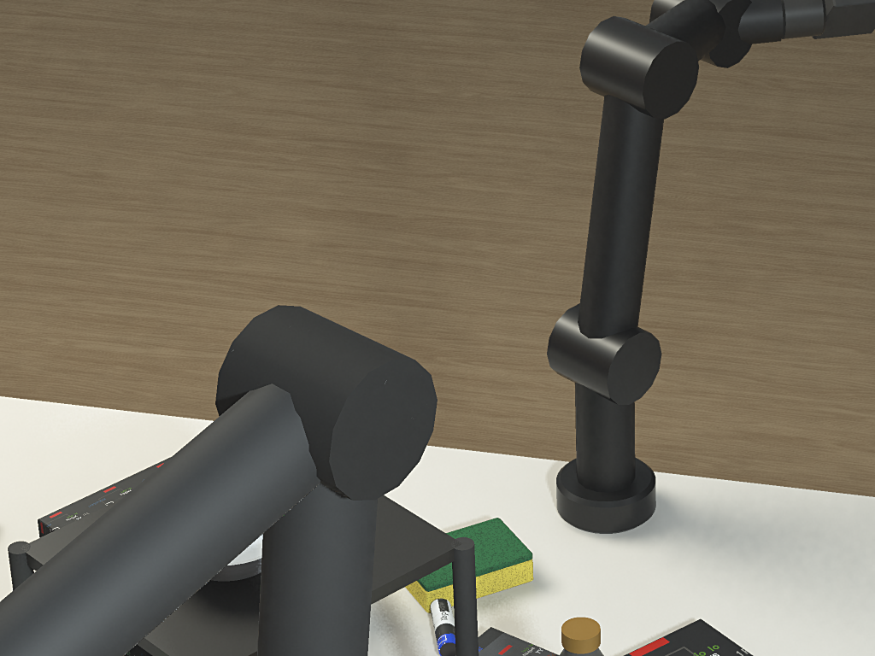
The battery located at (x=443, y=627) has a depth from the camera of 2.74 m.
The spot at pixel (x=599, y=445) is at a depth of 2.85 m.
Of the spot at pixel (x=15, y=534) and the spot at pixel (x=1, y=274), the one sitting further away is the spot at pixel (x=1, y=274).
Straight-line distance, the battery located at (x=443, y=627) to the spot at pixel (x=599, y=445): 0.24 m.
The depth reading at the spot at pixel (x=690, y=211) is 5.15 m.
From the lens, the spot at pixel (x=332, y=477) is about 2.01 m away.
